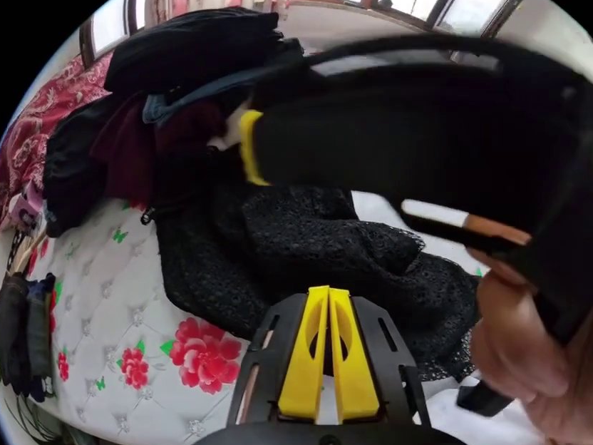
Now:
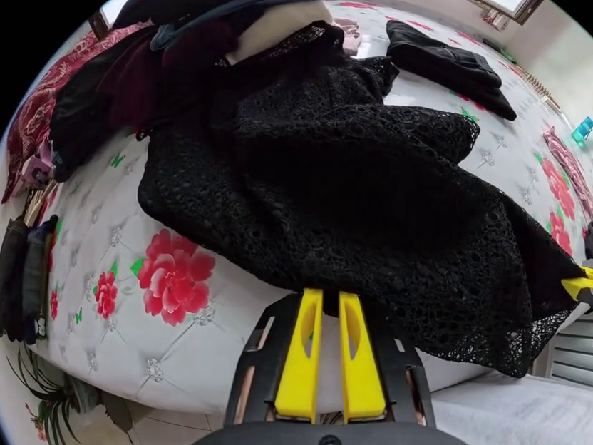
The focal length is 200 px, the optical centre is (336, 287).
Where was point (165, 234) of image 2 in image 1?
[192, 322]
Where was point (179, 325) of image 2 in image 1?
[218, 393]
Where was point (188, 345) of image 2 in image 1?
[227, 407]
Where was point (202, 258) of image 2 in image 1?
[230, 342]
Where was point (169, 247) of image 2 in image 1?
[197, 333]
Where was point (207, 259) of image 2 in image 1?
[235, 343]
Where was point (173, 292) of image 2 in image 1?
[208, 369]
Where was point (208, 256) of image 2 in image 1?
[235, 341]
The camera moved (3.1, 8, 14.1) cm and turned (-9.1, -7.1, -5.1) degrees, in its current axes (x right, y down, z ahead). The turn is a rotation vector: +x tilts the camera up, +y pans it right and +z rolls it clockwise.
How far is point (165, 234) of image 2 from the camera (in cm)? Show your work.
Same point in image 1: (192, 322)
Lens distortion: too large to triangulate
Depth: about 26.9 cm
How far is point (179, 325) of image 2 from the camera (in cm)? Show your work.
Same point in image 1: (218, 393)
Lens distortion: too large to triangulate
Depth: about 25.6 cm
